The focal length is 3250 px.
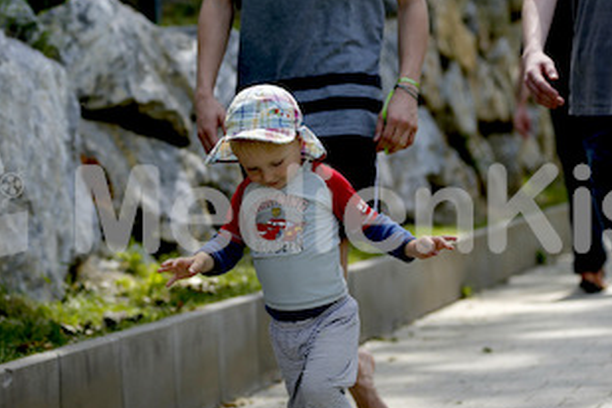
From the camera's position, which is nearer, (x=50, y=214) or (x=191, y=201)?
(x=50, y=214)

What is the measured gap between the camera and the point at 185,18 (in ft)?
67.8

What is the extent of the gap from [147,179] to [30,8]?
49.5 inches

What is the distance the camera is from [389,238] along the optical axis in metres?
9.48

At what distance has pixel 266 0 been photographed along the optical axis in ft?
35.2

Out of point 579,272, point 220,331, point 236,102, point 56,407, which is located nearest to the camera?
point 236,102

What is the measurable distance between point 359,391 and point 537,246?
51.7 feet

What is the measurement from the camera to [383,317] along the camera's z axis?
61.0 feet

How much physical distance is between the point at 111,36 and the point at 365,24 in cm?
738

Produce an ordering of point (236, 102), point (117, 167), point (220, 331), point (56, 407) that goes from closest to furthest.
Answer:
1. point (236, 102)
2. point (56, 407)
3. point (220, 331)
4. point (117, 167)

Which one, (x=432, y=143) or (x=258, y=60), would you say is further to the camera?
(x=432, y=143)

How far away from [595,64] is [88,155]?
6.46 metres

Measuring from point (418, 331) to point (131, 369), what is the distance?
6.43 meters

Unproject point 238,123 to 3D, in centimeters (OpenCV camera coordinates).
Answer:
(-19, -23, 932)

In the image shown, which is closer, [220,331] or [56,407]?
[56,407]

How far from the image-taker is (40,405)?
11.2m

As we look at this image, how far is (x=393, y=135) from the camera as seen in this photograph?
10.7 meters

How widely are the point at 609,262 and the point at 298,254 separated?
50.1 ft

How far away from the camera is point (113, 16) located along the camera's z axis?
1825 cm

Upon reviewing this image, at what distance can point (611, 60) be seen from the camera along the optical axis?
1100 cm

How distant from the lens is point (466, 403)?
529 inches

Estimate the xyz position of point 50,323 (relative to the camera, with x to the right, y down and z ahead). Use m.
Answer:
(-1.01, 0.47, 12.84)

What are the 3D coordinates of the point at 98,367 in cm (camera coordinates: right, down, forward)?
(-77, 61, 1207)
